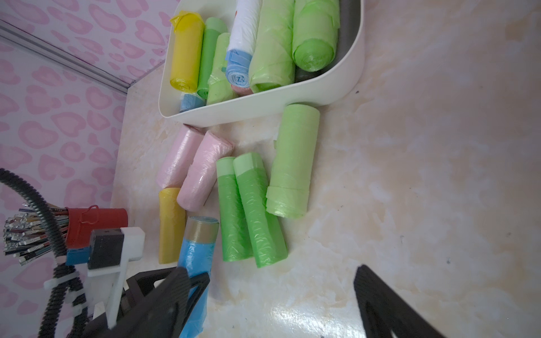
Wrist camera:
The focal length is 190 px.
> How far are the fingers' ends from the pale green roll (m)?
0.157 m away.
